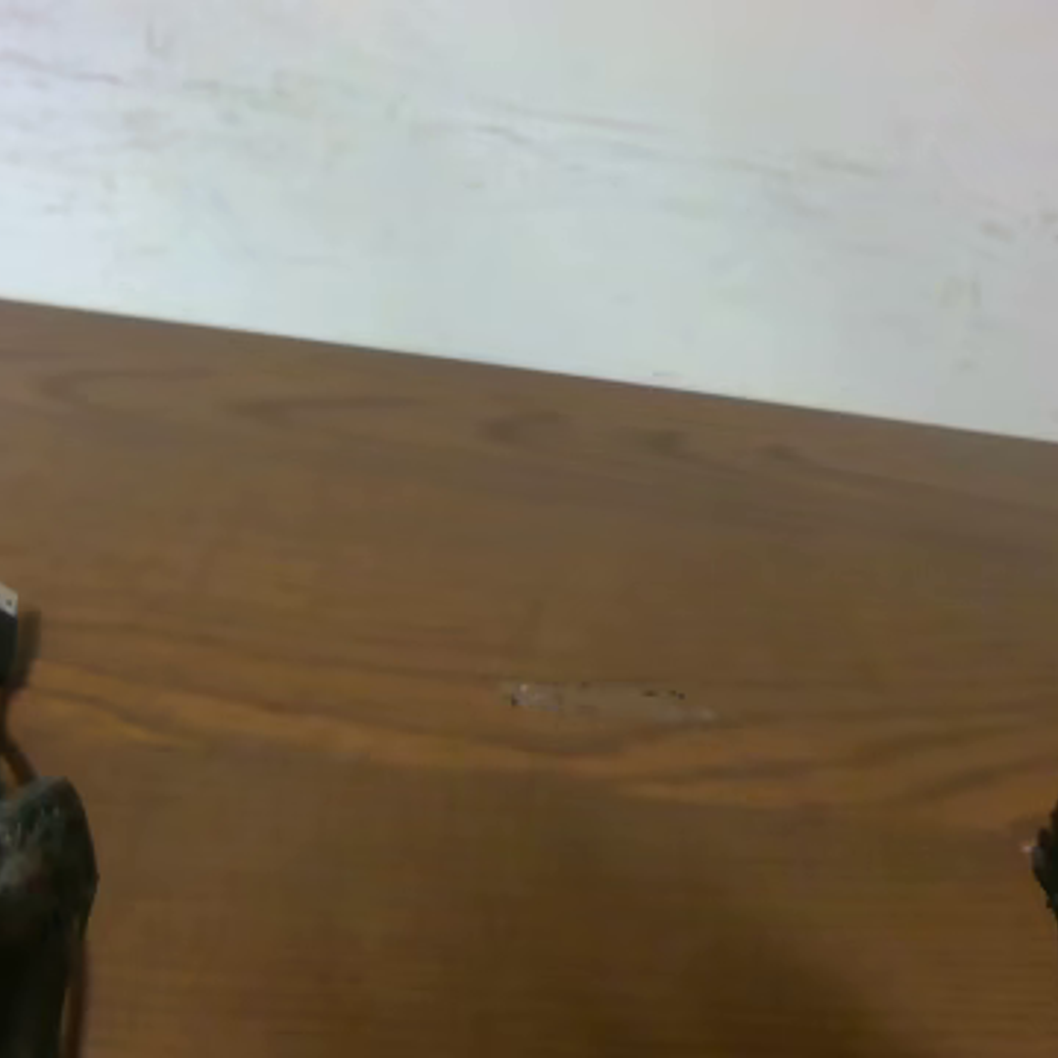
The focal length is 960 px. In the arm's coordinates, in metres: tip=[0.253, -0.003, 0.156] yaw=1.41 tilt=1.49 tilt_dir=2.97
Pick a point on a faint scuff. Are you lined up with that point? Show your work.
Faint scuff: at (603, 700)
Going straight down, the gripper lands: below the picture
Gap right in the picture: about 0.038 m
Gap up in the picture: about 0.218 m
Picture right, in the arm's axes = (cos(yaw), sin(yaw)) = (cos(1.41), sin(1.41)) = (0.160, 0.987)
Picture up, in the arm's axes = (-sin(yaw), cos(yaw)) = (-0.987, 0.160)
Move = gap right * picture right + gap up * picture up = 0.038 * (0.160, 0.987) + 0.218 * (-0.987, 0.160) = (-0.209, 0.072) m
Goal = tip + move = (0.253, -0.003) + (-0.209, 0.072) = (0.044, 0.069) m
Distance to move = sqrt((-0.209)^2 + 0.072^2) = 0.221 m
Lined up (within 0.02 m)? 0.221 >= 0.02, so no
